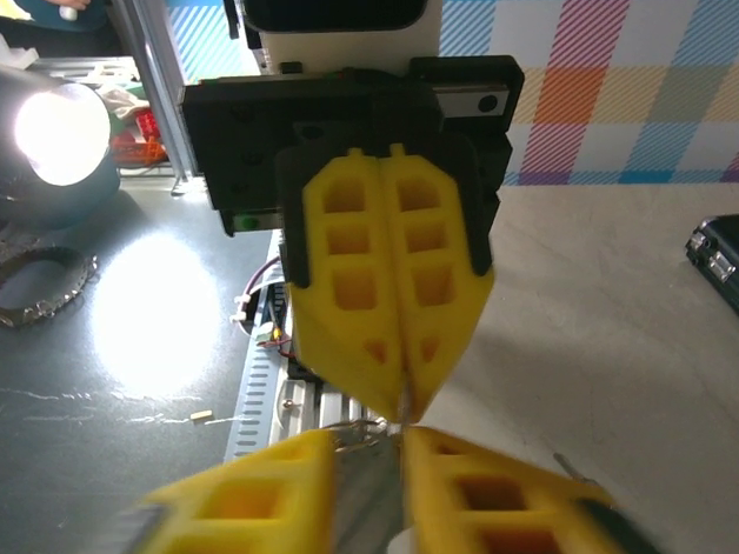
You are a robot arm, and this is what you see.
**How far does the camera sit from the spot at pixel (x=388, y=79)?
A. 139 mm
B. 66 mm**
A

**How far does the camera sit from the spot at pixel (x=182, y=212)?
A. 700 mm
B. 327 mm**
A

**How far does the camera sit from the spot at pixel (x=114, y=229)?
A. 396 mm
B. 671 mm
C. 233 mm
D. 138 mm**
B

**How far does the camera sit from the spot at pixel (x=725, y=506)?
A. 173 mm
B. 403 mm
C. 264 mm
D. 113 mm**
B

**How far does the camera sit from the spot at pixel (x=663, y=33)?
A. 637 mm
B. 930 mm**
A

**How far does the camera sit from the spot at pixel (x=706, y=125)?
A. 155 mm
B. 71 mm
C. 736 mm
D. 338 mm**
C

